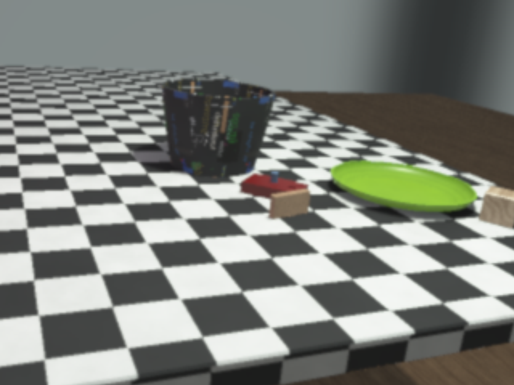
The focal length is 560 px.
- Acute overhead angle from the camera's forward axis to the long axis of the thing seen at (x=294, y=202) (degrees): 49
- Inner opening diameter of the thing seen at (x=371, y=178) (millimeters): 191
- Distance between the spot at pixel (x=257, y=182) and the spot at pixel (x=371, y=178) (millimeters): 210
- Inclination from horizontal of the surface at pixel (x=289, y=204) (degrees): 90
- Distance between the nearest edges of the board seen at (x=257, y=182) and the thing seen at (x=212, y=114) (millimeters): 32
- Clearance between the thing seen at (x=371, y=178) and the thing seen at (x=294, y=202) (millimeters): 81
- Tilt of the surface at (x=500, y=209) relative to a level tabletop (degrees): 90
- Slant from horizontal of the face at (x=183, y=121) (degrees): 81
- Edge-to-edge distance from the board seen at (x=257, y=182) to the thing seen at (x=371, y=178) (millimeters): 43
